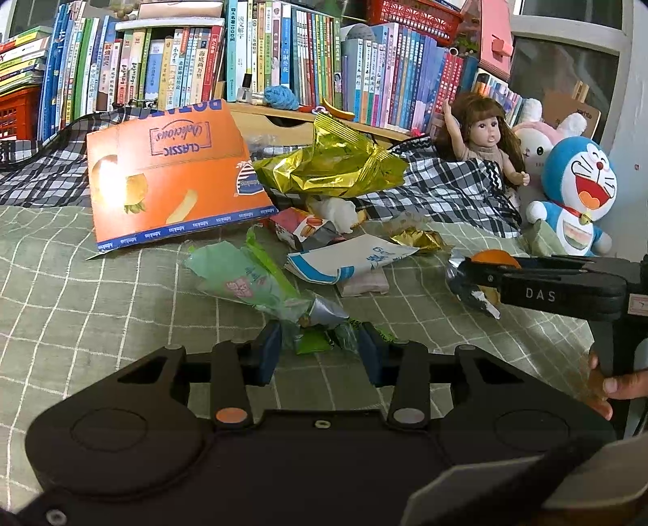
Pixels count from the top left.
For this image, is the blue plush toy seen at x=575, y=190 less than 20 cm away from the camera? no
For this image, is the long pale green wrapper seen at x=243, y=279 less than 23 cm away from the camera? yes
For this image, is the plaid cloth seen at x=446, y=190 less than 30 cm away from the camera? no
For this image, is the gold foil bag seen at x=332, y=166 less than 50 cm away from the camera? yes
